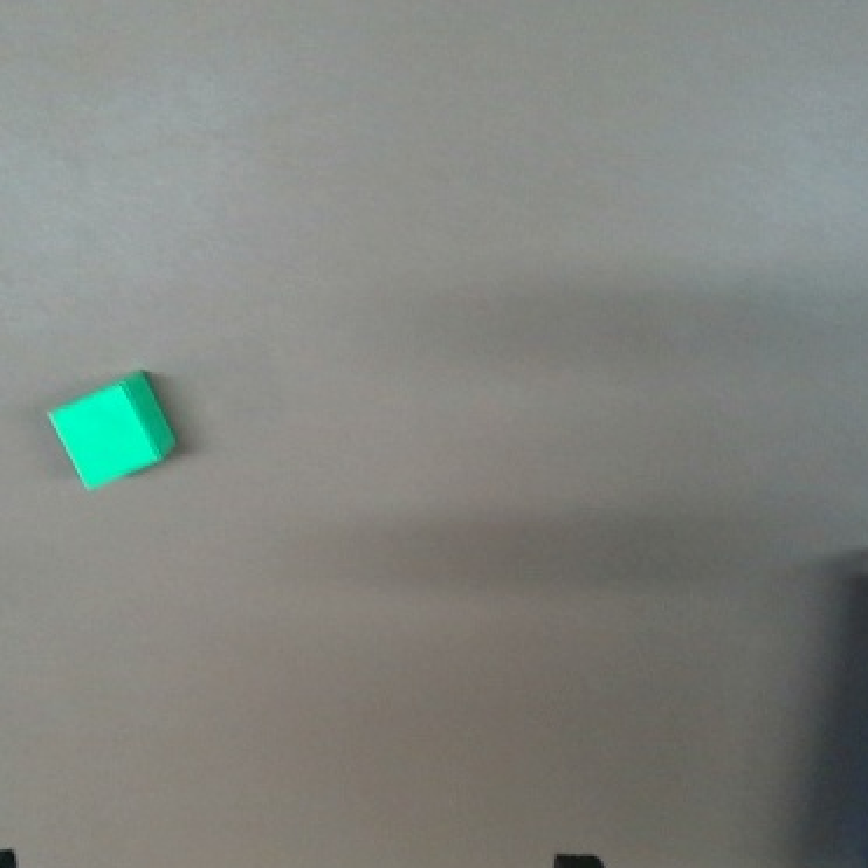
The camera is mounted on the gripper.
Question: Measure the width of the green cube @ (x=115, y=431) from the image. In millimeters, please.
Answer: 40

